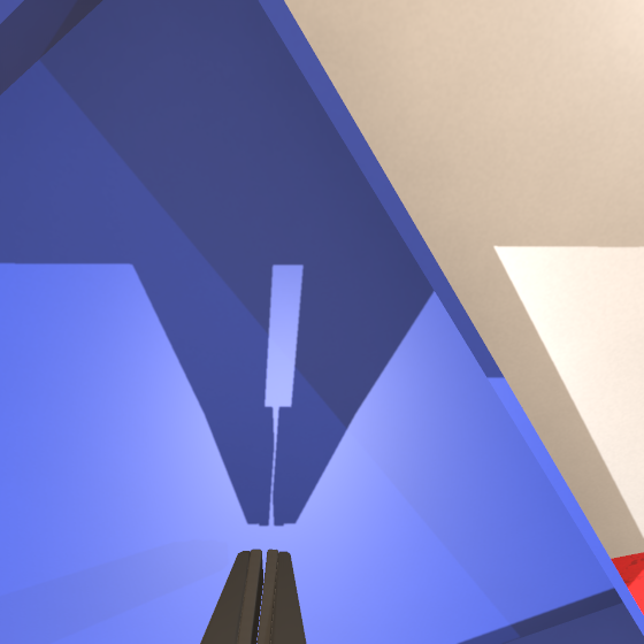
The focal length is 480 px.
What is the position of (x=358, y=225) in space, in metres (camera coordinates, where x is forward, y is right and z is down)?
(0.075, 0.006, -0.015)

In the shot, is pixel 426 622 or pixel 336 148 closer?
pixel 336 148

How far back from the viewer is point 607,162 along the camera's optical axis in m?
0.07

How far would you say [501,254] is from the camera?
0.266 ft

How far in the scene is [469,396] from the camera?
9.2cm

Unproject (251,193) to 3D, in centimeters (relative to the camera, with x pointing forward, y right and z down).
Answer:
(7.3, -1.1, -2.0)

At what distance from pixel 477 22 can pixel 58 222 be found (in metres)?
0.07

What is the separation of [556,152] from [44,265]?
3.27 inches

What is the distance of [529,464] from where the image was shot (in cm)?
10.0

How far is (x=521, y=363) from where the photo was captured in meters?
0.09

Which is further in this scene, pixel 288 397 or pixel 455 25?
pixel 288 397

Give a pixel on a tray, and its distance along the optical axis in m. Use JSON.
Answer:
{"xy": [247, 358], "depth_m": 0.087}

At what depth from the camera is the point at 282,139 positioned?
0.226 feet

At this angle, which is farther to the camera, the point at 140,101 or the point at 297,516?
the point at 297,516

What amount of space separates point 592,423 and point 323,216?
72 mm

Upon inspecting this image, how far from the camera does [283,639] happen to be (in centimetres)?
8.2

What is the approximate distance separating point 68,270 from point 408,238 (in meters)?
0.06

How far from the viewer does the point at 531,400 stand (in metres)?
0.10
